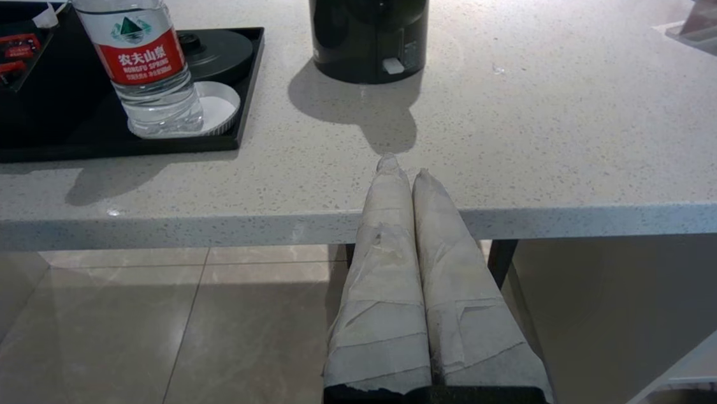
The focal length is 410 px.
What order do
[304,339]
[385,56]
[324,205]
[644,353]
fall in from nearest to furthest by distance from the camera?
[324,205] → [385,56] → [644,353] → [304,339]

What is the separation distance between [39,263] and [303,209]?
4.689ft

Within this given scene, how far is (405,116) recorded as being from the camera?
37.2 cm

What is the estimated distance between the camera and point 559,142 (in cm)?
33.5

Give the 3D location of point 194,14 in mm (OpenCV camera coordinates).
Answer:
(-224, -256, 575)

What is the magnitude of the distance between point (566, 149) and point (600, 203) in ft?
0.201

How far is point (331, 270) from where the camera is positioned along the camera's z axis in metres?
1.314

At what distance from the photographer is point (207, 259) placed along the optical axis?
1.364 m

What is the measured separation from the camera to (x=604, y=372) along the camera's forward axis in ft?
2.458

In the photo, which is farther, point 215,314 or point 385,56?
point 215,314

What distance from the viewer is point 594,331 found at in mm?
775

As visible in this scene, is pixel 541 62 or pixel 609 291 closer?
pixel 541 62

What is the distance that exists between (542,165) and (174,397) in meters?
1.113

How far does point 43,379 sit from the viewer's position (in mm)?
1114

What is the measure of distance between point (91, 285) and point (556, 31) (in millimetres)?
1429

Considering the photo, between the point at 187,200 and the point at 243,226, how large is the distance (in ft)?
0.168

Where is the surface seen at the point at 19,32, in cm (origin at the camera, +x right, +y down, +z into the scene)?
(-29.7, -14.8, 37.5)

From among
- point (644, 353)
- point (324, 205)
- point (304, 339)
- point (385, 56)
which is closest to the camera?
point (324, 205)

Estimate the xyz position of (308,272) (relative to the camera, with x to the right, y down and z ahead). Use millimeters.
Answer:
(-156, 222, 1310)

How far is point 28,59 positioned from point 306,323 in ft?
3.153

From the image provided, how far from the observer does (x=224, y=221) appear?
292 mm

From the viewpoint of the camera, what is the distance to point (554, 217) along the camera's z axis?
288 mm

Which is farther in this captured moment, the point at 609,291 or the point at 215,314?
the point at 215,314
